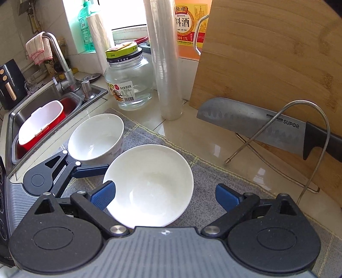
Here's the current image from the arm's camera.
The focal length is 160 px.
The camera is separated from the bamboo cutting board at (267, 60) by 0.15m.
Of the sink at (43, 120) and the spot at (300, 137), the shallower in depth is the spot at (300, 137).
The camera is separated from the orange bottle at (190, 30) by 0.24m.
